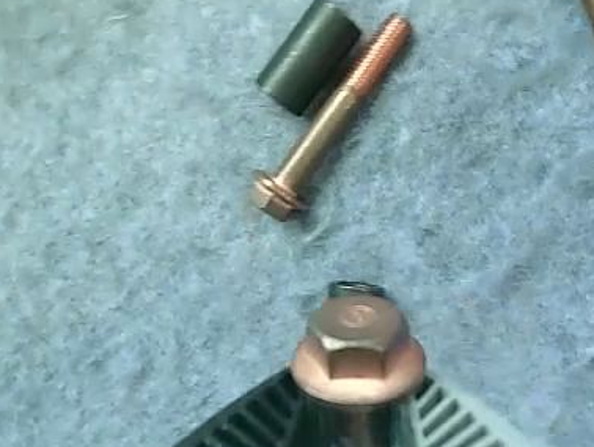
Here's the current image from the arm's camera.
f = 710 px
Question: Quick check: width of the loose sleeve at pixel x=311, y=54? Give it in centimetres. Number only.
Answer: 1.8

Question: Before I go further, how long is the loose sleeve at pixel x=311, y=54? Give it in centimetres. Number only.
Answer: 3.4

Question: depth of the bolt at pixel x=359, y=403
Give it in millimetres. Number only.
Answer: 115

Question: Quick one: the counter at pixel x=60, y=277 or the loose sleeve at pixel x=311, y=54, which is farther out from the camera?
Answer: counter

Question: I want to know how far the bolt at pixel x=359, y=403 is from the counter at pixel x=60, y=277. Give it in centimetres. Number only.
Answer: 17.8

